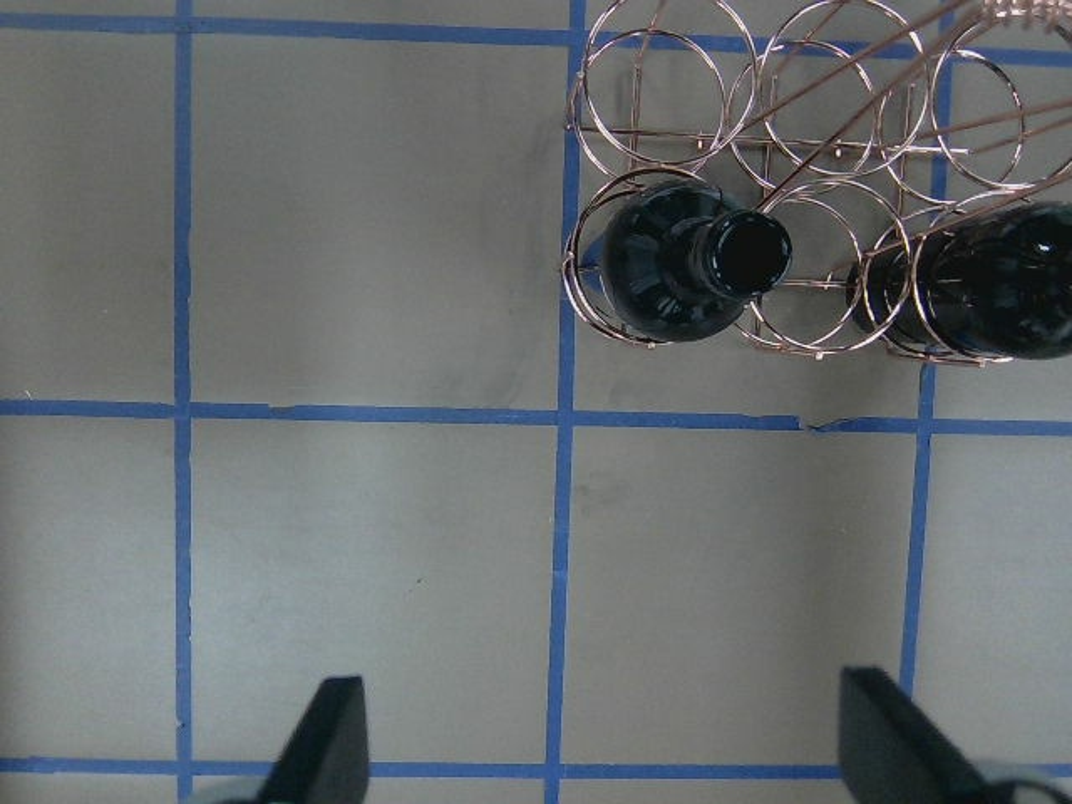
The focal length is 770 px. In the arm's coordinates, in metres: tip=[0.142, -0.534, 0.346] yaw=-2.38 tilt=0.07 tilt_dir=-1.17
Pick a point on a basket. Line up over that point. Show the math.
Basket: at (788, 141)
Going straight down, the gripper lands at: (547, 479)
Gap right in the picture ≈ 0.157 m
Gap up in the picture ≈ 0.214 m
Picture right, in the arm's axes = (cos(yaw), sin(yaw)) = (cos(-2.38), sin(-2.38)) = (-0.724, -0.690)
Picture up, in the arm's axes = (-sin(yaw), cos(yaw)) = (0.690, -0.724)
Move = gap right × picture right + gap up × picture up = 0.157 × (-0.724, -0.690) + 0.214 × (0.690, -0.724) = (0.034, -0.263) m
New position = tip + move = (0.142, -0.534) + (0.034, -0.263) = (0.176, -0.797) m
Length of the move = √(0.034² + (-0.263)²) = 0.265 m
Lined up before the move (within 0.02 m)? 0.265 ≥ 0.02, so no
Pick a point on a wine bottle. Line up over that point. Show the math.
Wine bottle: at (679, 277)
Going straight down, the gripper lands at: (547, 479)
Gap right in the picture ≈ 0.044 m
Gap up in the picture ≈ 0.101 m
Picture right, in the arm's axes = (cos(yaw), sin(yaw)) = (cos(-2.38), sin(-2.38)) = (-0.724, -0.690)
Picture up, in the arm's axes = (-sin(yaw), cos(yaw)) = (0.690, -0.724)
Move = gap right × picture right + gap up × picture up = 0.044 × (-0.724, -0.690) + 0.101 × (0.690, -0.724) = (0.038, -0.103) m
New position = tip + move = (0.142, -0.534) + (0.038, -0.103) = (0.180, -0.637) m
Length of the move = √(0.038² + (-0.103)²) = 0.110 m
Lined up before the move (within 0.02 m)? 0.110 ≥ 0.02, so no
